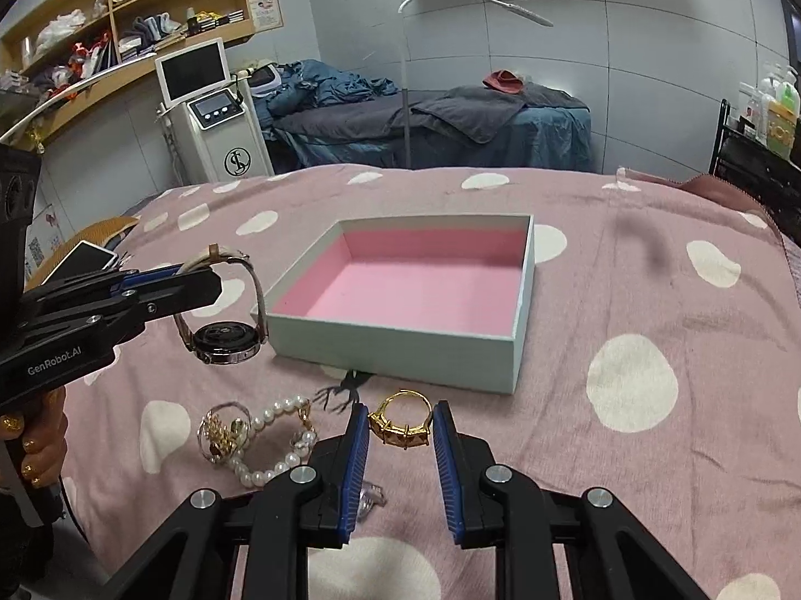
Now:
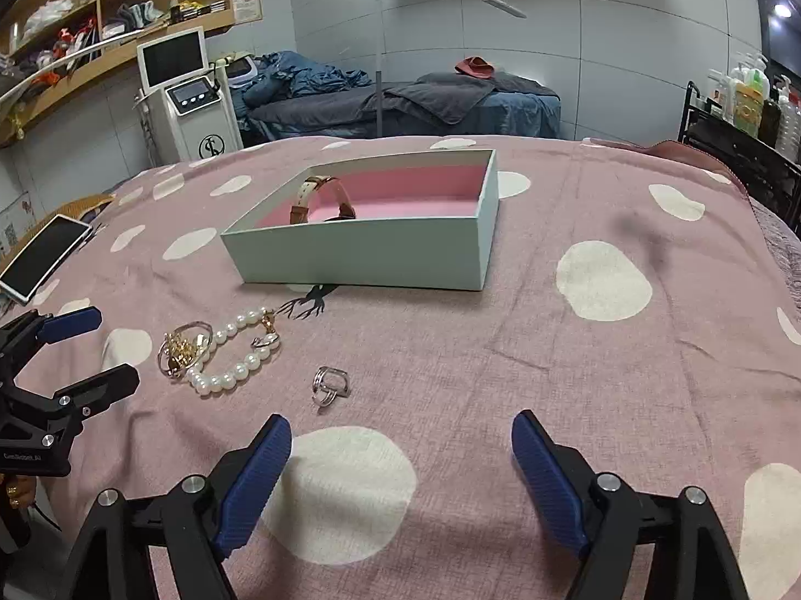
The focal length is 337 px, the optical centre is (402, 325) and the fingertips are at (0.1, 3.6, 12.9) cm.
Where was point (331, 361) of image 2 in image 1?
[368, 469]
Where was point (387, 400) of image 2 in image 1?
[420, 514]
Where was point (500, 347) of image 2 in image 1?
[525, 465]
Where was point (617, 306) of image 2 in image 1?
[641, 412]
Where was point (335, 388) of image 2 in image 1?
[372, 498]
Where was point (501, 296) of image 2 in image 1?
[531, 402]
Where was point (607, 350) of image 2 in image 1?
[624, 468]
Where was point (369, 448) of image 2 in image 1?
[403, 560]
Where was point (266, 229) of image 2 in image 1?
[303, 319]
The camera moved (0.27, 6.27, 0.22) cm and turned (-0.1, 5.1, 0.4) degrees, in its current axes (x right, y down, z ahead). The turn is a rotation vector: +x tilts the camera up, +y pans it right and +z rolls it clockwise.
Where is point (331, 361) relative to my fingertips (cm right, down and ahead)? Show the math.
Match in image 1: (368, 469)
Lens distortion: too large to triangulate
Estimated depth ≈ 17.6 cm
Right of the camera = (x − centre x) × depth ÷ focal length = (331 − 402) × 17.6 ÷ 337 = -3.7 cm
Down from the camera = (y − centre y) × depth ÷ focal length = (361 − 325) × 17.6 ÷ 337 = 1.9 cm
From the fingertips = (right, down, depth) − fingertips = (-3.7, 1.9, 17.6) − (0.1, 3.6, 12.9) = (-3.8, -1.7, 4.7) cm
Between the fingers? no
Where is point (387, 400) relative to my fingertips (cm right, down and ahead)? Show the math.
Match in image 1: (420, 514)
Lens distortion: too large to triangulate
Estimated depth ≈ 15.1 cm
Right of the camera = (x − centre x) × depth ÷ focal length = (387 − 402) × 15.1 ÷ 337 = -0.7 cm
Down from the camera = (y − centre y) × depth ÷ focal length = (400 − 325) × 15.1 ÷ 337 = 3.4 cm
From the fingertips = (right, down, depth) − fingertips = (-0.7, 3.4, 15.1) − (0.1, 3.6, 12.9) = (-0.8, -0.2, 2.2) cm
Between the fingers? no
